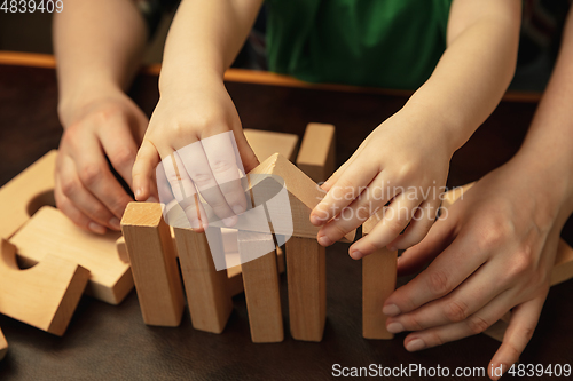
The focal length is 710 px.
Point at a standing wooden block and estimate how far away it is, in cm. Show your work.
Position in the image: (152, 263)
Edge pixels: (139, 203), (167, 325)
Apparent size = √((167 - 139)² + (325 - 203)²) = 125 px
Physical size ≈ 8.9 cm
Distance from the camera = focal length · physical size / apparent size = 710 · 8.9 / 125 = 50.6 cm
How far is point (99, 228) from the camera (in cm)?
57.3
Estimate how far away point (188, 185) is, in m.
0.469
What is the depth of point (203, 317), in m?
0.516
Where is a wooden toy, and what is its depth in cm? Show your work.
Position in the image: (376, 286)
Edge pixels: (375, 338), (378, 215)
Apparent size = √((378 - 375)² + (338 - 215)²) = 123 px
Physical size ≈ 8.6 cm
Distance from the camera = focal length · physical size / apparent size = 710 · 8.6 / 123 = 49.6 cm
